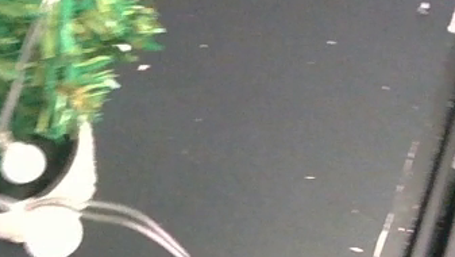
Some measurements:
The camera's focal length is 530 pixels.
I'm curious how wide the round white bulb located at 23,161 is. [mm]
19 millimetres

